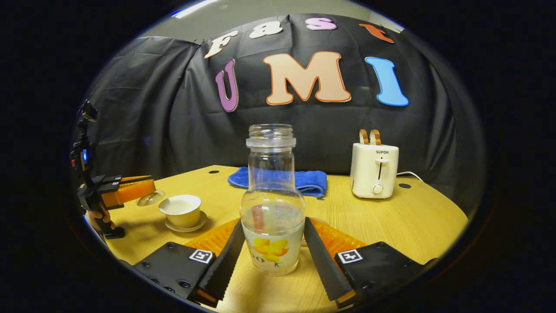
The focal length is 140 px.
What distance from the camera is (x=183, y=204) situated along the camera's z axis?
213 millimetres

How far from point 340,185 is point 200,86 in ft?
3.224

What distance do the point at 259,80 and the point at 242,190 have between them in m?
0.575

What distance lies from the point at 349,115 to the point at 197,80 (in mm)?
921

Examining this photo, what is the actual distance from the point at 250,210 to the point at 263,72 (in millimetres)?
707

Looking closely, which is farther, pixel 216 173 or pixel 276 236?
pixel 216 173

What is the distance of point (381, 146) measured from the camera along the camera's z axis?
0.277 metres

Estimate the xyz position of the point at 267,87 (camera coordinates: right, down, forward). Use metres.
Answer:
(-0.048, -0.391, 0.570)

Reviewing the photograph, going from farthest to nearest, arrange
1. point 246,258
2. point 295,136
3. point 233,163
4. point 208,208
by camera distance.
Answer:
point 233,163
point 295,136
point 208,208
point 246,258

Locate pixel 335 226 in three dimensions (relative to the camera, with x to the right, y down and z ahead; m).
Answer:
(0.113, 0.147, 0.225)

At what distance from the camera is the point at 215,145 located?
2.439 feet

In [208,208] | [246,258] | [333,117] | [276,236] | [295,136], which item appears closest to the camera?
[276,236]

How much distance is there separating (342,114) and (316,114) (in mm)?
111

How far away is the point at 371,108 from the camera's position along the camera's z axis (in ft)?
1.440

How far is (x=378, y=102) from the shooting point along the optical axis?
1.361ft

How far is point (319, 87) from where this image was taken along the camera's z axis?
493 millimetres

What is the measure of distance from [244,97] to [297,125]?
1.063ft

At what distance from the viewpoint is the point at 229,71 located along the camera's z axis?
0.517 meters

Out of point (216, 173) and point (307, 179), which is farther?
point (216, 173)

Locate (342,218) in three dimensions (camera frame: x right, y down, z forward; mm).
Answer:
(139, 140, 248)

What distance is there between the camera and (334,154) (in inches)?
21.67

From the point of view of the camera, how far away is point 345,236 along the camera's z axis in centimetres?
9.6

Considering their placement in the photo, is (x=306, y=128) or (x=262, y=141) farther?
(x=306, y=128)
